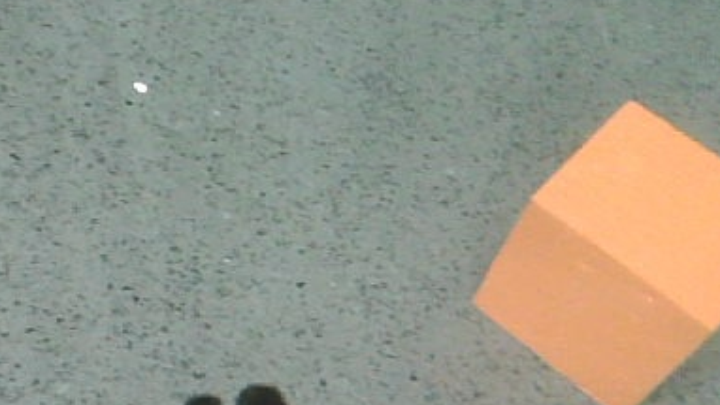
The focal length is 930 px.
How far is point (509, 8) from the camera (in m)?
0.416
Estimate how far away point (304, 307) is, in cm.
31.5
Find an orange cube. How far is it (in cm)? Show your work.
Pixel: (639, 245)
Edge pixels: (552, 366), (705, 149)
Size in pixels = √((705 − 552)² + (366 − 149)²) = 266 px
Physical size ≈ 8.3 cm
Depth = focal length × physical size / size in pixels = 930 × 8.3 / 266 = 29.0 cm
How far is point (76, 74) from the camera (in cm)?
36.6
